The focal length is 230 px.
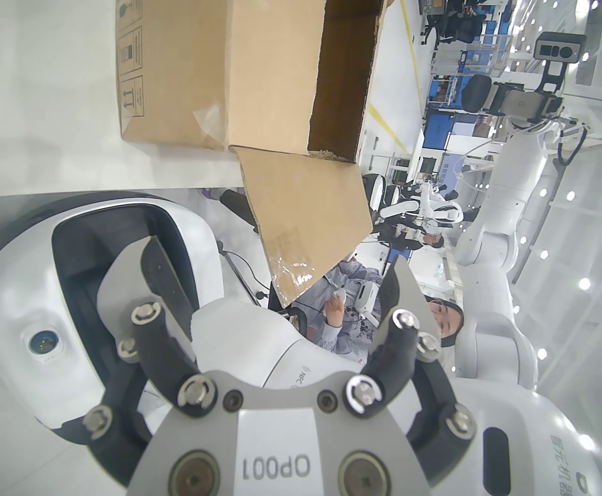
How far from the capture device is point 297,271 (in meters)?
0.178

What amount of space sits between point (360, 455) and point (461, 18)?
6988mm

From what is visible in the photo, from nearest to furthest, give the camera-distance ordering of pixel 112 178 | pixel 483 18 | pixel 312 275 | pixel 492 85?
1. pixel 312 275
2. pixel 112 178
3. pixel 492 85
4. pixel 483 18

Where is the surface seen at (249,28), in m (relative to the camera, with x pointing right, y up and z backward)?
(-0.023, 0.136, -0.134)

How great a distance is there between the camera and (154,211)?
56.0 cm

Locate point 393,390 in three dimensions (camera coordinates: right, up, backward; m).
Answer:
(0.030, -0.041, -0.062)

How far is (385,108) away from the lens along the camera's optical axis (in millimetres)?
3514

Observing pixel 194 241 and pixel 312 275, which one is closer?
pixel 312 275

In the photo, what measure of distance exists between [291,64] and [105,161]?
0.666 feet

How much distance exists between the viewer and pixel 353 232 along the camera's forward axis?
289 millimetres

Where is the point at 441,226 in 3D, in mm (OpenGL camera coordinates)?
(2102, 254, -2977)

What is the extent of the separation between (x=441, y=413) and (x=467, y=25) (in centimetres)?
705.2

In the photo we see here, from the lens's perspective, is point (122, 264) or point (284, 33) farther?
point (284, 33)

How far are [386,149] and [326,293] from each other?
4254 mm

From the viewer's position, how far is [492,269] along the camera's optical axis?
1.647 ft

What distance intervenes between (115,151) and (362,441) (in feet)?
0.982

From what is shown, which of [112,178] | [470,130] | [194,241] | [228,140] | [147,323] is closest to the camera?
[147,323]

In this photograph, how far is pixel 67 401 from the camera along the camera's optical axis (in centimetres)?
45.2

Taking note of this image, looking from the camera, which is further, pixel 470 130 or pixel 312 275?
pixel 470 130

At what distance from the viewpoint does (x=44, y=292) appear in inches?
15.07

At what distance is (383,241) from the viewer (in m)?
4.062

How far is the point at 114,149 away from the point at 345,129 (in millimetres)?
337

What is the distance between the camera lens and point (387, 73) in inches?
121.71
